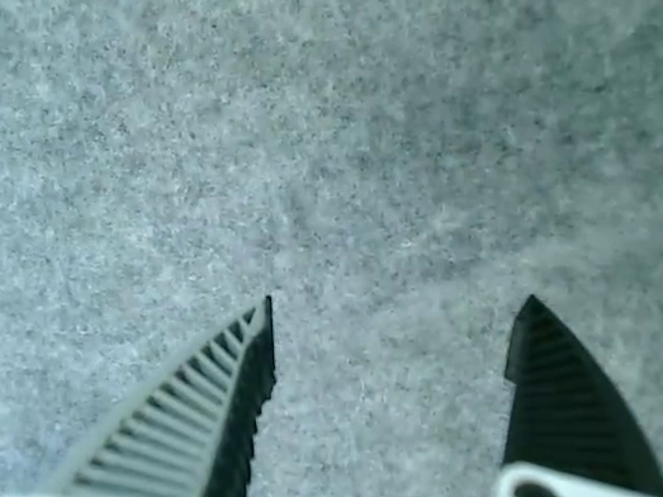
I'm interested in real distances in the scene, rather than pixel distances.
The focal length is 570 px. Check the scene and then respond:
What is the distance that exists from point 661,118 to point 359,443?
13.7 centimetres

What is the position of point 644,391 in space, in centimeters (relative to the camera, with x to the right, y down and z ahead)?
(9.7, 4.4, 17.8)

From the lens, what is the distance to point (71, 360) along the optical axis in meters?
0.210

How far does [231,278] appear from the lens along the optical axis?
0.628 ft

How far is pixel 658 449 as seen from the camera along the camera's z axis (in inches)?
7.14

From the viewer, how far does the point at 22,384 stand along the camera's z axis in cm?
21.6

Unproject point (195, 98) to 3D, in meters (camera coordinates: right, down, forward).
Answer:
(-0.042, -0.047, 0.179)

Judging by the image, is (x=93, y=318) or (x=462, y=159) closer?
(x=462, y=159)

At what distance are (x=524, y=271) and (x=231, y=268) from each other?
0.307ft

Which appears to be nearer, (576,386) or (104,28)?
(576,386)

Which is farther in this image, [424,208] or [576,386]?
[424,208]

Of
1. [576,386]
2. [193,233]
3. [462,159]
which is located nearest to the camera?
[576,386]

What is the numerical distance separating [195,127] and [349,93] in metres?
0.050

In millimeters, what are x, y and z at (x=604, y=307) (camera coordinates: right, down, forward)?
(82, 18, 173)

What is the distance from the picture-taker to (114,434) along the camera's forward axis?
0.088 m

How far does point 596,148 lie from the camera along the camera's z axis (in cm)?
16.3

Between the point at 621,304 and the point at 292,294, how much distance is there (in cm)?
10.1

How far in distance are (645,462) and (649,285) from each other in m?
0.102

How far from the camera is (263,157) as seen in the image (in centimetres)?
18.0

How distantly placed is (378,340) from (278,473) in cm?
6.4

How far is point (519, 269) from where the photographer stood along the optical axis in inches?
6.87

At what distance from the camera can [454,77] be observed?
0.540ft

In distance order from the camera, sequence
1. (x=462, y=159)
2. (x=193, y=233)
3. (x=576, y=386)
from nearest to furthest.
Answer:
(x=576, y=386) < (x=462, y=159) < (x=193, y=233)
